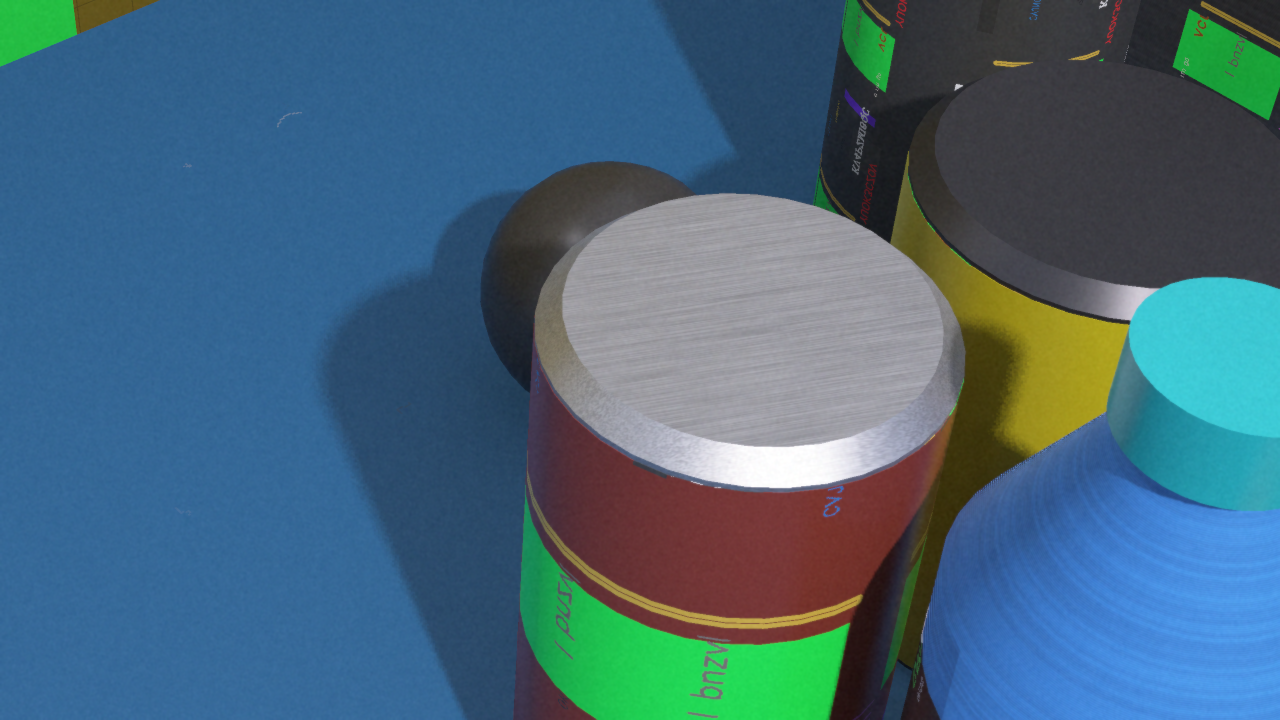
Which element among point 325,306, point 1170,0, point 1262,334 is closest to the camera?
point 1262,334

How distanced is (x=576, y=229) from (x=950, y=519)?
0.102 m

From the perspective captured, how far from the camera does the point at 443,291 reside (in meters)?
0.509

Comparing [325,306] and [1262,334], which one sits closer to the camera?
[1262,334]

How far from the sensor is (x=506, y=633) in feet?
1.423

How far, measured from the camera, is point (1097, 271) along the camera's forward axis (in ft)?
1.173

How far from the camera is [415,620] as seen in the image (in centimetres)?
43.4

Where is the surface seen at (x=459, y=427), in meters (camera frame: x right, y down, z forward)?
(-0.040, 0.015, 0.476)

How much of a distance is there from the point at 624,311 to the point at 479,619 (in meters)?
0.131

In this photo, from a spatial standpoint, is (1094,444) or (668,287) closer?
(1094,444)

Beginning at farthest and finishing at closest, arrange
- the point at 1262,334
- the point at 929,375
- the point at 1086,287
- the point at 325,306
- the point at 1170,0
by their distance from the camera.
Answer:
the point at 1170,0, the point at 325,306, the point at 1086,287, the point at 929,375, the point at 1262,334

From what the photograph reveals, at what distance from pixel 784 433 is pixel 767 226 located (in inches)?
1.84

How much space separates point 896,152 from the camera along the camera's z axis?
469mm

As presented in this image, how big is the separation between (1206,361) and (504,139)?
309 mm

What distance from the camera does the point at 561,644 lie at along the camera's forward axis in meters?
0.346

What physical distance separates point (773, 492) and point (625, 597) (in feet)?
0.115

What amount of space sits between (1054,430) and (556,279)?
3.89 inches

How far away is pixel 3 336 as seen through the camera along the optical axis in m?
0.487

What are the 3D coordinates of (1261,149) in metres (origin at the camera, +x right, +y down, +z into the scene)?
(0.112, -0.038, 0.387)

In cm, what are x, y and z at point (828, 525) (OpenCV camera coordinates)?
(2.7, 2.4, 31.2)

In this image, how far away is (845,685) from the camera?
0.344 m

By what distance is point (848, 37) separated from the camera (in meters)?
0.471

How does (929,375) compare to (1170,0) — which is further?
(1170,0)
